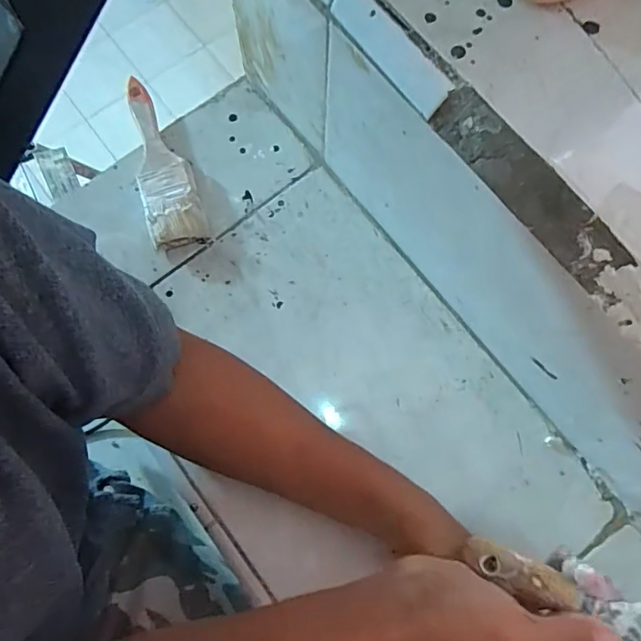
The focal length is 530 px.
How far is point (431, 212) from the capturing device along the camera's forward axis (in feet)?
1.300

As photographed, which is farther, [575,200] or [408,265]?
[408,265]

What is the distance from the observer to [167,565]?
488mm

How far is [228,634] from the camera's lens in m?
0.317

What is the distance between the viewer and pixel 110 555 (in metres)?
0.474

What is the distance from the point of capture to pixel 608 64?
0.298 metres

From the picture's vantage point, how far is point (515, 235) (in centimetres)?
31.5

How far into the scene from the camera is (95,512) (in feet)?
1.640

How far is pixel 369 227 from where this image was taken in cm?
49.0

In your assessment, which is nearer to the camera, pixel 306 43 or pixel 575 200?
pixel 575 200

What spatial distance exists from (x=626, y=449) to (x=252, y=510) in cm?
28.5

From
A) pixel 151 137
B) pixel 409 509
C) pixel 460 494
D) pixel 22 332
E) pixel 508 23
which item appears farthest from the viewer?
pixel 151 137

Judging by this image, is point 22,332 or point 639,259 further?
point 639,259

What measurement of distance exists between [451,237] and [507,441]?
180 mm

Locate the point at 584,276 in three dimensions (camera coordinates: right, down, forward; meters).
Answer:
(0.146, -0.025, 0.292)

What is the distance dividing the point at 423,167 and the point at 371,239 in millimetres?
131

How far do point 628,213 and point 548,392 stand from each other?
17.9 cm

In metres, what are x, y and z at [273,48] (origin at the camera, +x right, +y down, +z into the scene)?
(-0.039, -0.226, 0.438)

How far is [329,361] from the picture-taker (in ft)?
1.507

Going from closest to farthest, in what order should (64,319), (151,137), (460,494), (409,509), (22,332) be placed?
(22,332)
(64,319)
(409,509)
(460,494)
(151,137)

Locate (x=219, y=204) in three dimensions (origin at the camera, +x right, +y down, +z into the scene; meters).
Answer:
(-0.094, -0.108, 0.490)

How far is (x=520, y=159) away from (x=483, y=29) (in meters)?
0.084

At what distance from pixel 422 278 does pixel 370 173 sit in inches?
4.11
